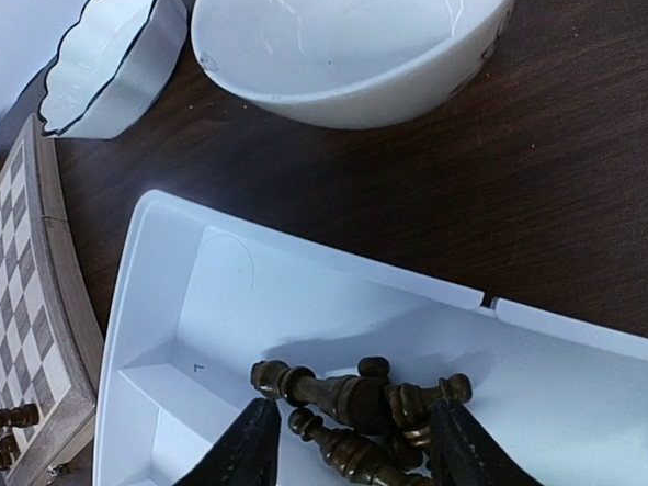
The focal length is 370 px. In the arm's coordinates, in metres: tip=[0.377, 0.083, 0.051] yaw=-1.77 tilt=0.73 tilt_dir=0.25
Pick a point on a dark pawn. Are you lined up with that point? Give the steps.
Dark pawn: at (354, 455)
Spot straight below the gripper: (378, 401)
Error right in the image ≈ -0.006 m
Error up in the image ≈ -0.019 m
Image right, in the arm's axes = (cos(yaw), sin(yaw)) = (cos(-1.77), sin(-1.77)) = (-0.198, -0.980)
Image up, in the arm's axes = (-sin(yaw), cos(yaw)) = (0.980, -0.198)
Move = error right × image right + error up × image up = -0.006 × (-0.198, -0.980) + (-0.019) × (0.980, -0.198) = (-0.017, 0.010) m
Target = tip + move = (0.377, 0.083) + (-0.017, 0.010) = (0.360, 0.093) m
Distance to move = √((-0.017)² + 0.010²) = 0.01972 m
Lined up (within 0.02 m)? 0.01972 < 0.02, so yes
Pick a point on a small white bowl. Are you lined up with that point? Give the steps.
Small white bowl: at (105, 49)
Spot straight below the gripper: (378, 401)
Error right in the image ≈ -0.220 m
Error up in the image ≈ 0.226 m
Image right, in the arm's axes = (cos(yaw), sin(yaw)) = (cos(-1.77), sin(-1.77)) = (-0.198, -0.980)
Image up, in the arm's axes = (-sin(yaw), cos(yaw)) = (0.980, -0.198)
Move = error right × image right + error up × image up = -0.220 × (-0.198, -0.980) + 0.226 × (0.980, -0.198) = (0.265, 0.171) m
Target = tip + move = (0.377, 0.083) + (0.265, 0.171) = (0.642, 0.254) m
Distance to move = √(0.265² + 0.171²) = 0.315 m
Lined up (within 0.02 m)? 0.315 ≥ 0.02, so no
